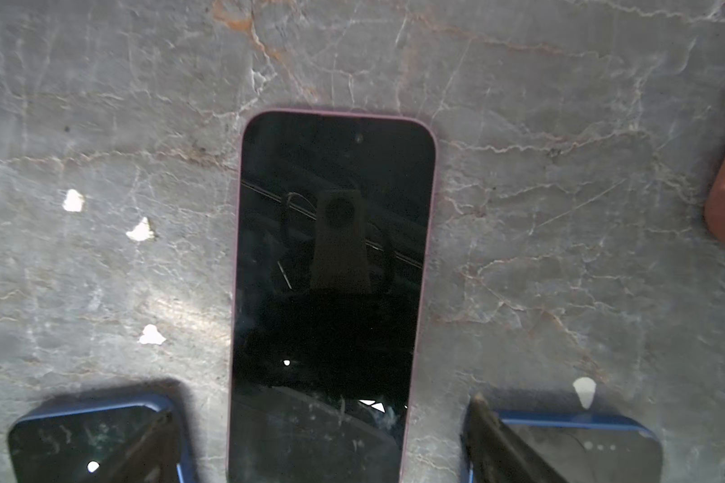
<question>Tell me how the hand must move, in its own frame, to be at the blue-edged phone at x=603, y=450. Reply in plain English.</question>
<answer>10.9 centimetres right, 2.9 centimetres down and 0.9 centimetres forward in the gripper frame.</answer>
